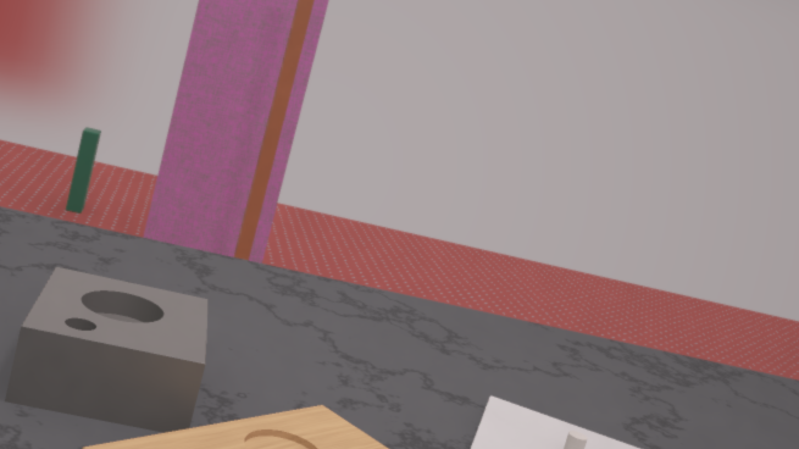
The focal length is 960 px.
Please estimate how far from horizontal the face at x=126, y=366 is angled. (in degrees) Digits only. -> 90
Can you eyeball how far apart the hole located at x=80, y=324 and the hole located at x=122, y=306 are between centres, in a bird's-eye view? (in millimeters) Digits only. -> 44
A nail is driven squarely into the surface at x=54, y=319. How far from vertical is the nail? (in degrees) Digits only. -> 0
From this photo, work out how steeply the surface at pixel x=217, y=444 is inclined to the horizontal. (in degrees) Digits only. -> 0
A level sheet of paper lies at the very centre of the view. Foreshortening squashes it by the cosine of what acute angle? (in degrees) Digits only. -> 79
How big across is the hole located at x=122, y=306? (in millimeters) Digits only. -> 47
